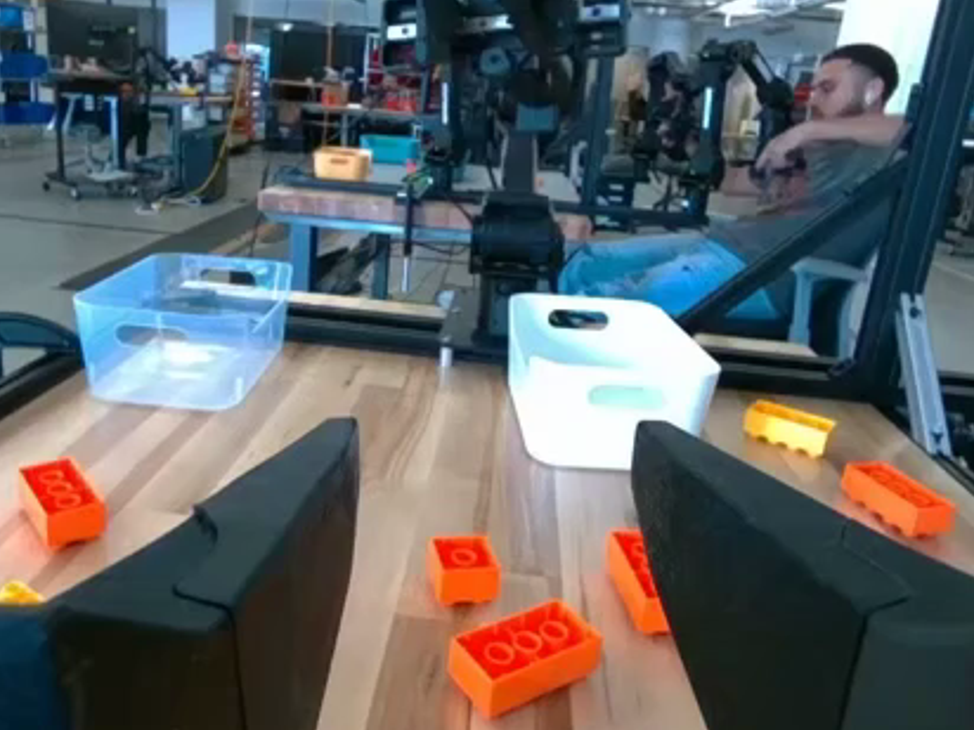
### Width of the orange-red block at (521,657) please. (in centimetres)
3.7 centimetres.

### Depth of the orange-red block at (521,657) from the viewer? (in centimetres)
34.7 centimetres.

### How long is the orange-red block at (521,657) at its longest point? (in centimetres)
6.9 centimetres.

